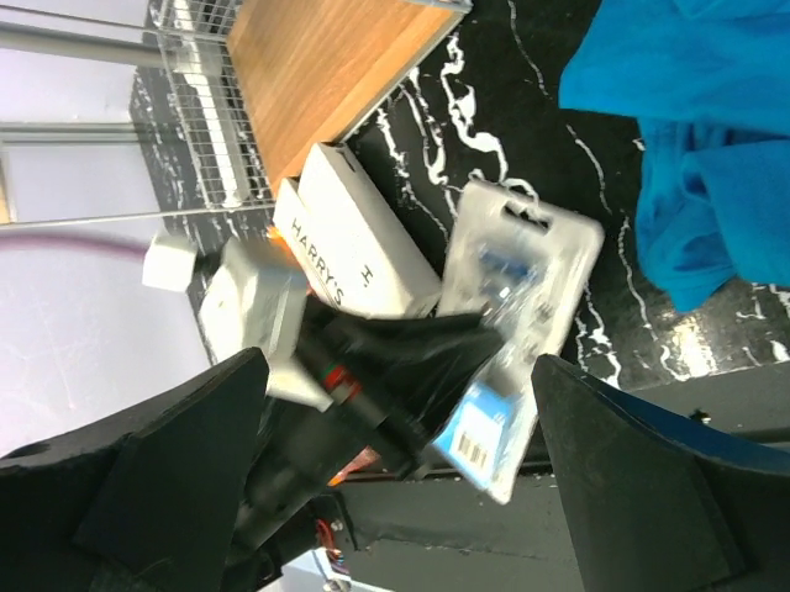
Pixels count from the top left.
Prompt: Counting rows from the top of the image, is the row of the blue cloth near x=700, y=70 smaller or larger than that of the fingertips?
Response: smaller

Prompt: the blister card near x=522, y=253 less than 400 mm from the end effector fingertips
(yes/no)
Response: yes

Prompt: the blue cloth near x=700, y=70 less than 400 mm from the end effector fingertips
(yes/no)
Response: yes

